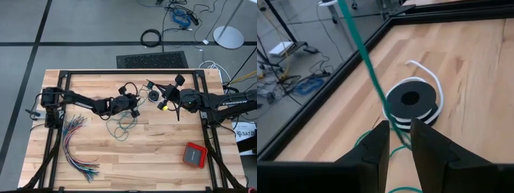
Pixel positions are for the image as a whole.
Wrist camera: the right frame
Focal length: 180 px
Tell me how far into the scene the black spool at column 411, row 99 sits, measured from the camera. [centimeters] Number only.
24.7
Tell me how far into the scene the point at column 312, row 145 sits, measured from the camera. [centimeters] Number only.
27.5
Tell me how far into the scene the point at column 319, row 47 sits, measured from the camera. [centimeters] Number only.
255.6
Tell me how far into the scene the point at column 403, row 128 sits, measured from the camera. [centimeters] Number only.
24.2
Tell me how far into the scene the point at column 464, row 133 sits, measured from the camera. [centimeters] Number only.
21.7
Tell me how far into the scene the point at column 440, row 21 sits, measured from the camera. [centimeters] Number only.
43.4
